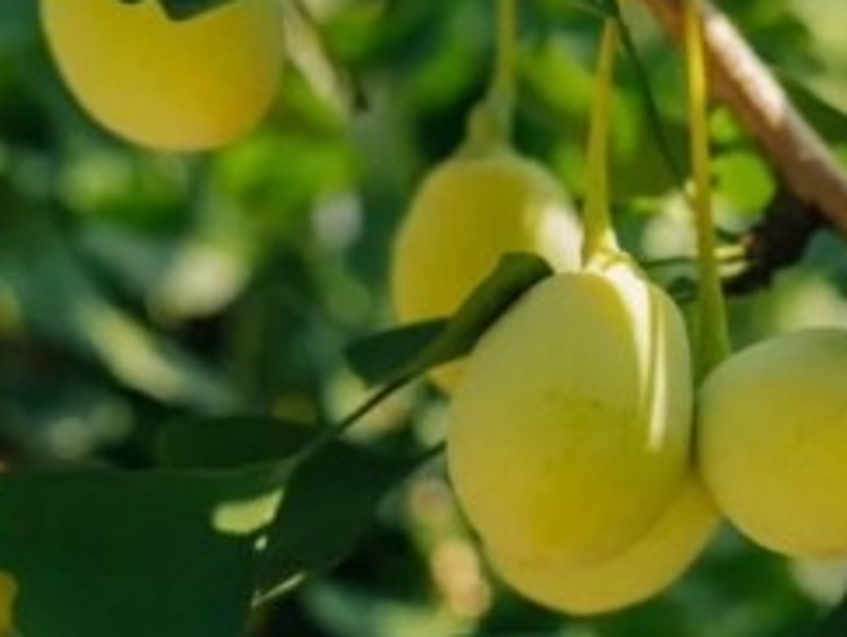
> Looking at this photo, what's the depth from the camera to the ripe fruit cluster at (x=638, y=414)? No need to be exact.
Approximately 39 cm.
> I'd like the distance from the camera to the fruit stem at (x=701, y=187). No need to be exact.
Approximately 41 cm.
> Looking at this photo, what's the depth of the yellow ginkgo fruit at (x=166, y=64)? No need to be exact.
Approximately 43 cm.
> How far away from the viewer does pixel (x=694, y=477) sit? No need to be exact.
Approximately 41 cm.
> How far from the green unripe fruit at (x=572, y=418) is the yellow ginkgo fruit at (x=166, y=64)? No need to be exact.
Approximately 7 cm.
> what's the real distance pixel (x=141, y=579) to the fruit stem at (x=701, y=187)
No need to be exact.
Approximately 6 cm.
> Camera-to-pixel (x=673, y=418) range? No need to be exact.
Approximately 40 cm.
